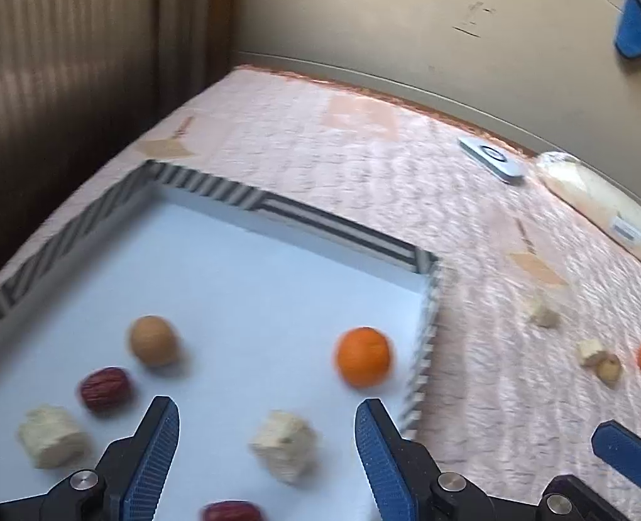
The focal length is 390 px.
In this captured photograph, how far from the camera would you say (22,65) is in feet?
0.902

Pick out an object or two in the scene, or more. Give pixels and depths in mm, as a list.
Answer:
- pink quilted bed [459,257]: 320 mm
- round tan fruit [153,340]: 174 mm
- pale lumpy chunk [52,437]: 118 mm
- dark red wrinkly date [107,390]: 156 mm
- round orange tangerine [363,357]: 193 mm

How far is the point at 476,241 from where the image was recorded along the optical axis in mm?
348

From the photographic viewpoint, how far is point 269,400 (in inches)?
7.43

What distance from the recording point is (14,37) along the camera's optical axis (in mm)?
247

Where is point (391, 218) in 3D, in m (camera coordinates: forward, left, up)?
(0.338, -0.063, 0.038)

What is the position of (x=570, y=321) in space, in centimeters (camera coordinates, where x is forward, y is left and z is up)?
(30.3, -23.5, -4.6)

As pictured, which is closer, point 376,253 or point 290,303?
point 290,303

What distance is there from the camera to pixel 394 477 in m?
0.078

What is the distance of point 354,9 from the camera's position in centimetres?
66.6

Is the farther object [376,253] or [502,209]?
[502,209]

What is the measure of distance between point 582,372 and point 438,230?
18.0 centimetres

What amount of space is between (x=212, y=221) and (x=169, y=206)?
3.9 centimetres

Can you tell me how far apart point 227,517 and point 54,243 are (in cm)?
18.4

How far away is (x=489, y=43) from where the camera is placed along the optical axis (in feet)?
2.157

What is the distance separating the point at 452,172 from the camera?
17.53 inches

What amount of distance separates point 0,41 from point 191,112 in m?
0.247

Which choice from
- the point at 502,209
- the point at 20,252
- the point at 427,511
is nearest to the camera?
the point at 427,511
